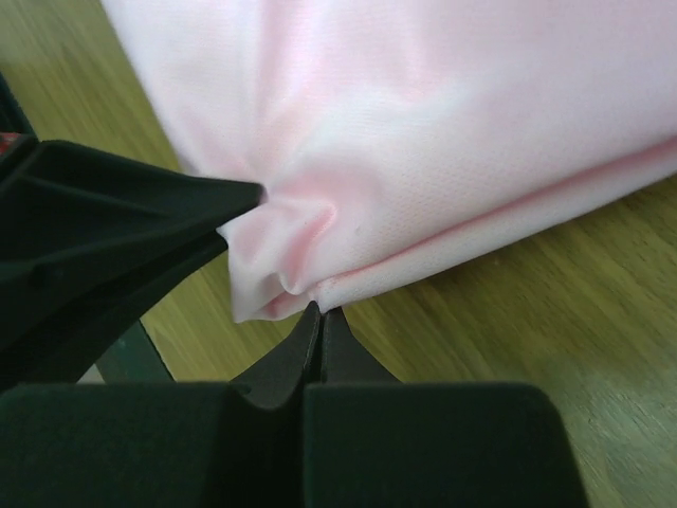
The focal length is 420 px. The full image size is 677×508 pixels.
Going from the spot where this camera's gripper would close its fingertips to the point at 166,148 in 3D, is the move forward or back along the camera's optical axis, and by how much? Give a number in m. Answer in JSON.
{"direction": "forward", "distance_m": 0.098}

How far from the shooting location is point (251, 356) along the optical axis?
24.7 centimetres

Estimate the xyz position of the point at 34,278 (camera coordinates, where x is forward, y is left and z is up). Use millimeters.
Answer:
(110, 82, -6)

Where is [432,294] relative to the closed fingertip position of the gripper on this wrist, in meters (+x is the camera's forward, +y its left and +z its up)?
(0.012, -0.041, 0.005)

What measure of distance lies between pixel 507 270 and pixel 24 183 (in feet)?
0.527

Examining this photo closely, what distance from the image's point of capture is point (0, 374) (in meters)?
0.117

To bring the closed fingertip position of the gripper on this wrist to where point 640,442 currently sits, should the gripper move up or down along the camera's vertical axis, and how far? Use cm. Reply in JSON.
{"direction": "down", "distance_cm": 3.9}

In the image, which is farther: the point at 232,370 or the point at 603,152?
the point at 232,370

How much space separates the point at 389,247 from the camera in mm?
129

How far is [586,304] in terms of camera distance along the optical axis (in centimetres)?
12.8

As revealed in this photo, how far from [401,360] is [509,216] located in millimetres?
87

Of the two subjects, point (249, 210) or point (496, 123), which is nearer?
point (496, 123)

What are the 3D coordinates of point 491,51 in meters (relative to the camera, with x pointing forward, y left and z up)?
(0.114, -0.041, 0.057)

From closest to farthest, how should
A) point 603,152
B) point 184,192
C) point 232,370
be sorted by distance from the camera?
1. point 603,152
2. point 184,192
3. point 232,370

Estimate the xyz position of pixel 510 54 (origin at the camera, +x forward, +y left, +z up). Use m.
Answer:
(0.111, -0.046, 0.055)

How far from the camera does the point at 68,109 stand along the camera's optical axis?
0.316 meters

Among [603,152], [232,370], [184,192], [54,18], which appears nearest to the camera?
[603,152]

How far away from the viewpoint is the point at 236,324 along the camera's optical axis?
24.8 cm

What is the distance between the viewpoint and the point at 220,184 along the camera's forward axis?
0.159 metres

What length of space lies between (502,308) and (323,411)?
0.416 ft

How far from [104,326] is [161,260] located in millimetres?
29

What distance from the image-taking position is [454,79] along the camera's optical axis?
11.9cm

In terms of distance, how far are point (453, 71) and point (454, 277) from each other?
2.80 inches

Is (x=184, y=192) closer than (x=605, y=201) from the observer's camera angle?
No

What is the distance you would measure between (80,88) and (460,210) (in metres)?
0.303

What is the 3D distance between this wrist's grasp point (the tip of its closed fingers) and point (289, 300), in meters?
0.017

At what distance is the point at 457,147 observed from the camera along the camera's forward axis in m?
0.115
